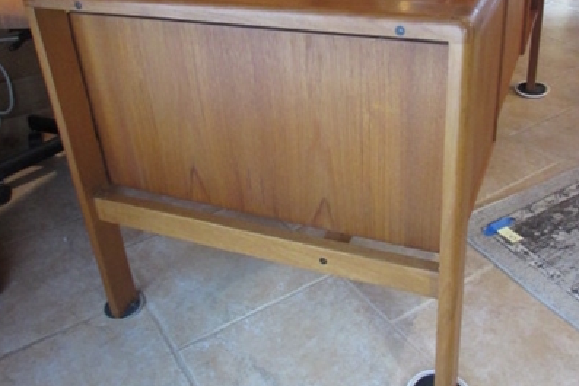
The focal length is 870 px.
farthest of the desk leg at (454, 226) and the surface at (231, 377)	the surface at (231, 377)
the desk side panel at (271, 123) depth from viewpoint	1.55 metres
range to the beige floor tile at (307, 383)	1.75 metres
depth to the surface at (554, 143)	2.60 metres
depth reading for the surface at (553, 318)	1.88 metres
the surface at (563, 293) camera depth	1.94 metres
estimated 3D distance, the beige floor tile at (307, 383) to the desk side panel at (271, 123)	0.56 metres
